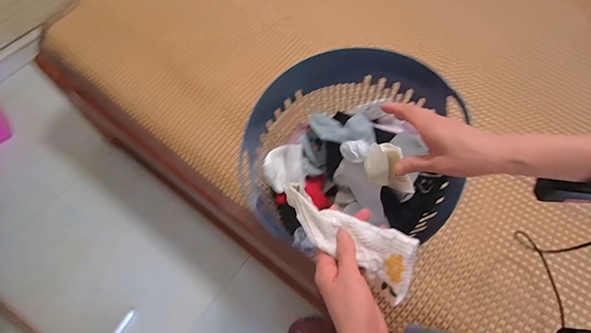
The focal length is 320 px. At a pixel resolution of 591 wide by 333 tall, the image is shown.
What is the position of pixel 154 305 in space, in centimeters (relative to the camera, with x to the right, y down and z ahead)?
(-51.3, 50.5, 117.5)

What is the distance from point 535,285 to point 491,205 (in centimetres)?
18.4

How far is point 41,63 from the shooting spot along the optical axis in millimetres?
1125

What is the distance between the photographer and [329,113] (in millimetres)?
705

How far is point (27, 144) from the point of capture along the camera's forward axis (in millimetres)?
1470

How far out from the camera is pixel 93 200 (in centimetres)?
144.4

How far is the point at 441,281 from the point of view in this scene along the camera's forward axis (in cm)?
70.7

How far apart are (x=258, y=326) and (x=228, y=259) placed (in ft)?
0.893

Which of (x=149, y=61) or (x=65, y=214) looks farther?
(x=65, y=214)

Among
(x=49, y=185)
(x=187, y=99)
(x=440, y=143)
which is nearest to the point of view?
(x=440, y=143)

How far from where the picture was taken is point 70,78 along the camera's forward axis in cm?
105.8

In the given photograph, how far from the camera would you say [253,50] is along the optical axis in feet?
3.349

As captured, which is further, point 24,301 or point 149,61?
point 24,301

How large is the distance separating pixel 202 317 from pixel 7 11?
5.775 ft

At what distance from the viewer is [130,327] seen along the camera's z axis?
112.2 centimetres

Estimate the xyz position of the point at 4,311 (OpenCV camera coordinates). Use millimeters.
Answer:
(-1062, 529, 1181)

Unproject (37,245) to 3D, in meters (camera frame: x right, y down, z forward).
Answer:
(-1.040, 0.317, 1.306)

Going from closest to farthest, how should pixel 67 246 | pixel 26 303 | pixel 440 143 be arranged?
pixel 440 143 < pixel 26 303 < pixel 67 246

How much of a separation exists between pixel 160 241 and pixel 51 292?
395mm

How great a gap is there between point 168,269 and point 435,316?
3.170 ft

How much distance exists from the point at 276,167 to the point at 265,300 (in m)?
0.813

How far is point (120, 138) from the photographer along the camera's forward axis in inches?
43.91
